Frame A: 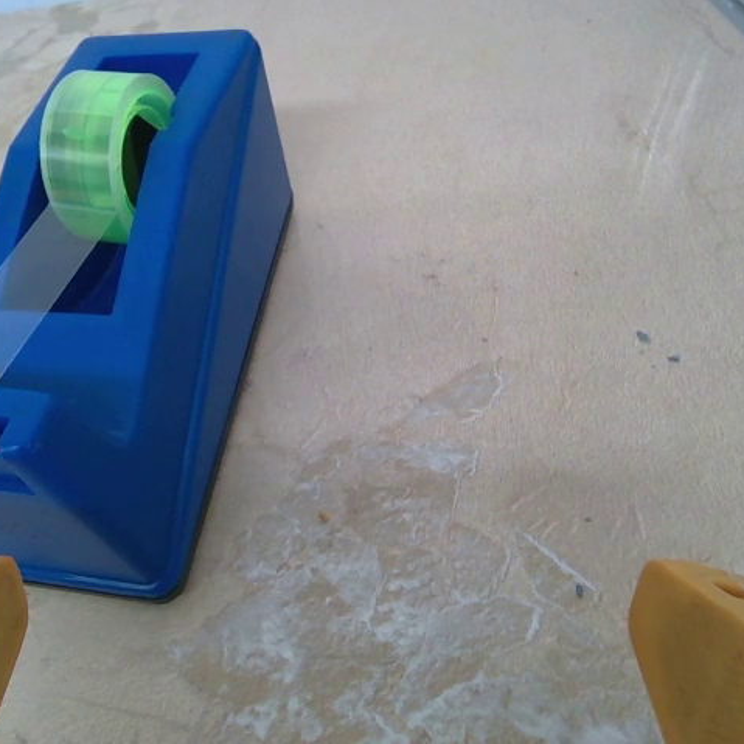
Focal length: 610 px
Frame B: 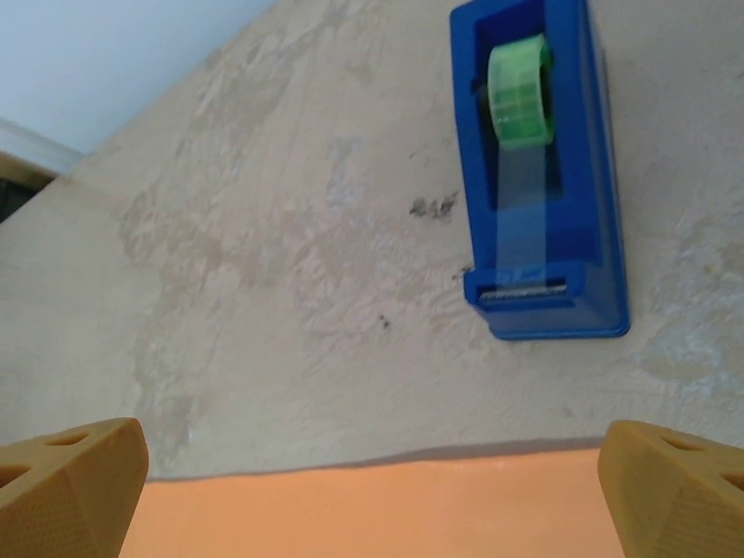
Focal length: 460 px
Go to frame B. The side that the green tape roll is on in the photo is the right.
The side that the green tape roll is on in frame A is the left.
